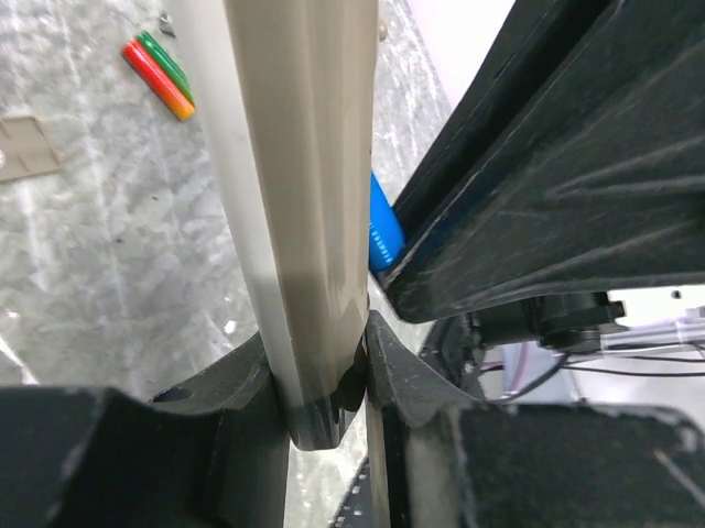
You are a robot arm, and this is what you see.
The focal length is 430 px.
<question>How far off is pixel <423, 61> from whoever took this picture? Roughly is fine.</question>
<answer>around 578 mm</answer>
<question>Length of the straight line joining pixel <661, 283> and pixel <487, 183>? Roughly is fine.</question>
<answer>around 43 mm</answer>
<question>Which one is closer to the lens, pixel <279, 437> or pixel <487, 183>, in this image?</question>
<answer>pixel <487, 183></answer>
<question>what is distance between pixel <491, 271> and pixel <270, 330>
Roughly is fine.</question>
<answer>around 43 mm</answer>
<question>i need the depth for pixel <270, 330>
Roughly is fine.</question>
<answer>around 76 mm</answer>
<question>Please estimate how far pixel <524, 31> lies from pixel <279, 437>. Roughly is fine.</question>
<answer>around 96 mm</answer>
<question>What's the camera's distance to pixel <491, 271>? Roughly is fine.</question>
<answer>around 83 mm</answer>
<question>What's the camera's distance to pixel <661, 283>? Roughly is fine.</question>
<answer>around 83 mm</answer>
